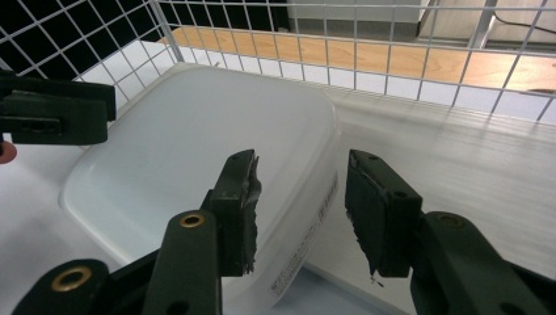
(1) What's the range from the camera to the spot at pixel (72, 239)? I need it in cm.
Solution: 22.0 cm
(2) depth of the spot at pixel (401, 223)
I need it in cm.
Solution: 6.3 cm
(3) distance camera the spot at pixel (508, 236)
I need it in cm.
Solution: 14.6 cm
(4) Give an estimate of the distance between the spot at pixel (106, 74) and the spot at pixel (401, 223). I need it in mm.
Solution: 443 mm
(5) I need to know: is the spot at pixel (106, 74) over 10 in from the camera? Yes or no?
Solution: yes
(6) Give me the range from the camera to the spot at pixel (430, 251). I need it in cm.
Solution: 5.6 cm
